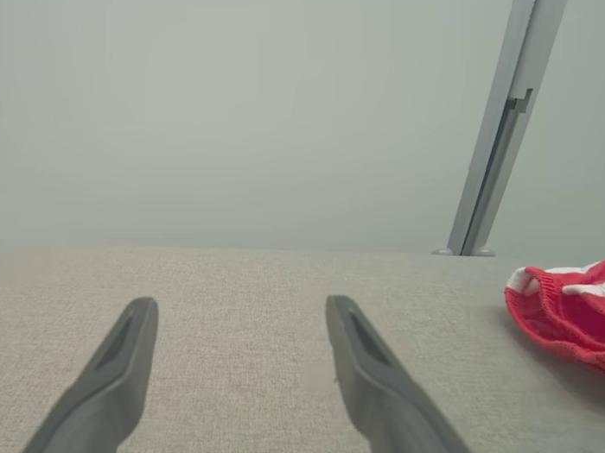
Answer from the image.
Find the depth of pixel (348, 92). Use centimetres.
Approx. 62.3 centimetres.
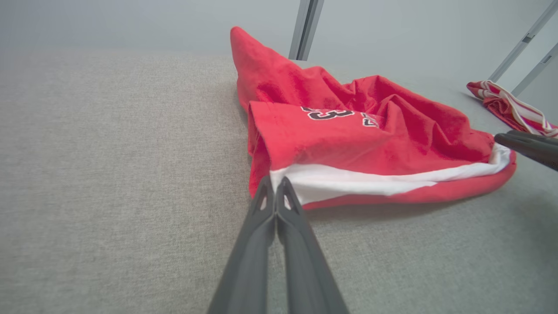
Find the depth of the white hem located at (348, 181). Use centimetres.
Approx. 12.8 centimetres.
